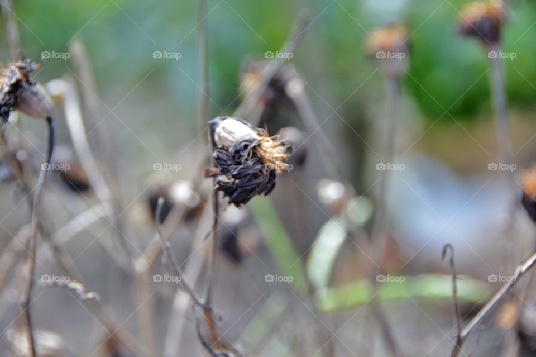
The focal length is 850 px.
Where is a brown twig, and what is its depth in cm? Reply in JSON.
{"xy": [211, 260], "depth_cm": 18.3}
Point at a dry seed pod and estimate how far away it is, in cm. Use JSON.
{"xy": [244, 159], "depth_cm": 18.1}
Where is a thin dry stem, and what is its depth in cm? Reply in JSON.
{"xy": [89, 156], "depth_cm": 28.4}
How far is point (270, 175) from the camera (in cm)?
18.7
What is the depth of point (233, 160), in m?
0.181
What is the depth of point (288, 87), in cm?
25.9
